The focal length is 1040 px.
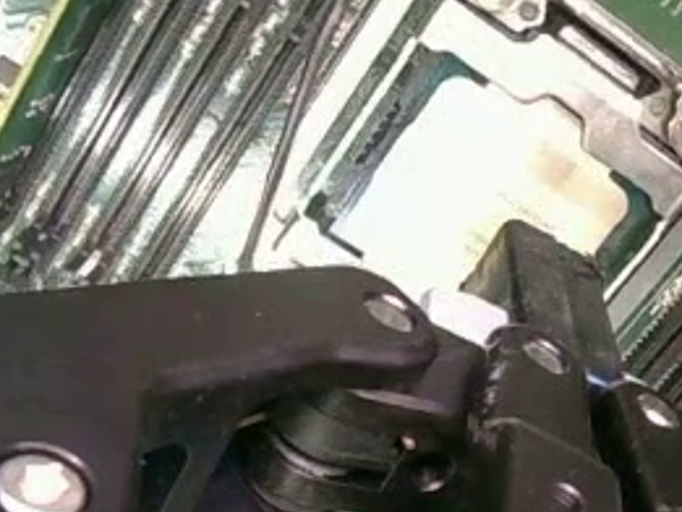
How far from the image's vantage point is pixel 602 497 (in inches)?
3.64

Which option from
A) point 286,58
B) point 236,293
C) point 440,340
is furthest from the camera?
point 286,58

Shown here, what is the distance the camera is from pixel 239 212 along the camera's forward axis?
211mm

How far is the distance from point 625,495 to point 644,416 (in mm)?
19

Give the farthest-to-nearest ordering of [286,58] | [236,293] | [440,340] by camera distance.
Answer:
[286,58] → [440,340] → [236,293]

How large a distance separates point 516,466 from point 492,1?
0.116 metres

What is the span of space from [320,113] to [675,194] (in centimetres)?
6.9

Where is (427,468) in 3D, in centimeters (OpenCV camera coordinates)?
(1.0, 2.3, 11.2)

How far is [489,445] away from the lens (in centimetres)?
9.7

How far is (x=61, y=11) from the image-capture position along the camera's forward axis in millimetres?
169

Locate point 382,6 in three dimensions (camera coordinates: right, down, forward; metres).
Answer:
(0.008, -0.045, 0.193)

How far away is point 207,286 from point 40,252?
115mm

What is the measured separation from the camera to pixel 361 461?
11.1cm

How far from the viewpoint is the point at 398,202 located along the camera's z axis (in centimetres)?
20.0

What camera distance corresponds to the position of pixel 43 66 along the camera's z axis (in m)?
0.178

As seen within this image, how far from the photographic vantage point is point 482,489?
0.298 ft

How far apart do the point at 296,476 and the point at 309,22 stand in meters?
0.108

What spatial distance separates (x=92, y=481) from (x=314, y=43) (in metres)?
0.136

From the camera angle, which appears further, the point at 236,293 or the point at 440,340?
the point at 440,340

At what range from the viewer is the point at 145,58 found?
0.200 m

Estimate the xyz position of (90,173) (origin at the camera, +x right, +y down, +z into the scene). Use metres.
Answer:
(-0.048, -0.016, 0.209)
